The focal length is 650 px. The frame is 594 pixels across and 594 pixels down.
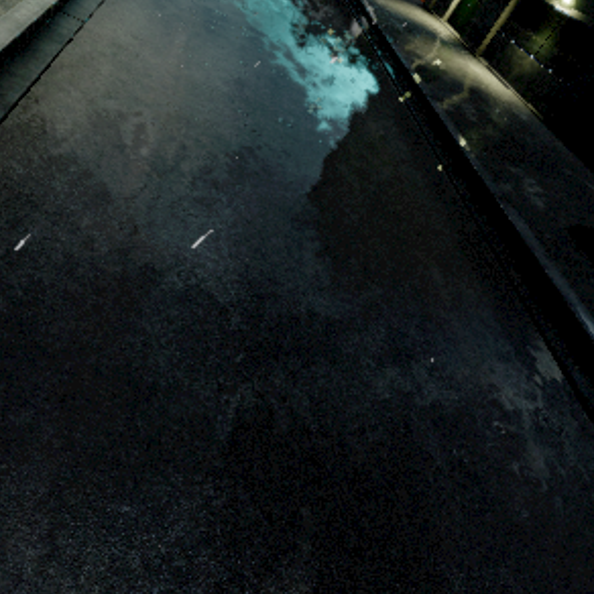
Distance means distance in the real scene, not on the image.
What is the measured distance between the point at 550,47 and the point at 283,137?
16649 millimetres

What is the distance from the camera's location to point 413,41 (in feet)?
80.4

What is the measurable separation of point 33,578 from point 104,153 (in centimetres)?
471

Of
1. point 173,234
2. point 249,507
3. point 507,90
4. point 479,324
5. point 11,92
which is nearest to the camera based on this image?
point 249,507

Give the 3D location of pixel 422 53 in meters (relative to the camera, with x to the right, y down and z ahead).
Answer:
(3.86, -8.00, 23.06)

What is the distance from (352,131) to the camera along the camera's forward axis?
1159 cm

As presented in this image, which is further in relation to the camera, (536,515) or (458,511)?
(536,515)

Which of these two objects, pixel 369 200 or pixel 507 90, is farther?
pixel 507 90

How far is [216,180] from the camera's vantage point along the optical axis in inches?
291

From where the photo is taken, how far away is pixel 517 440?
628cm

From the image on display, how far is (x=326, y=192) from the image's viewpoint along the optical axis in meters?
8.76

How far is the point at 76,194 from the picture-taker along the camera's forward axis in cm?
569

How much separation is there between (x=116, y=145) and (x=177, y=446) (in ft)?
13.1

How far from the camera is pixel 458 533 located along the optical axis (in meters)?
4.85

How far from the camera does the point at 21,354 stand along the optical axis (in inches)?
154

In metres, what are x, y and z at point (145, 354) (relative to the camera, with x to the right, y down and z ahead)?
(-1.09, 0.42, 4.53)

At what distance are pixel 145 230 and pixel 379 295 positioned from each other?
104 inches

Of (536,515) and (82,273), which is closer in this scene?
(82,273)

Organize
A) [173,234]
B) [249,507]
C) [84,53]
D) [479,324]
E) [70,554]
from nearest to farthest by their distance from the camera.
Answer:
[70,554]
[249,507]
[173,234]
[479,324]
[84,53]

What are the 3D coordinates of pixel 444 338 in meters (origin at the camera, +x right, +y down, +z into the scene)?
(1.43, 0.43, 7.13)

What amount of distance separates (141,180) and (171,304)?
194 centimetres

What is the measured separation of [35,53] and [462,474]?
6516 mm

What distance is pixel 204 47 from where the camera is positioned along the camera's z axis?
37.3 ft
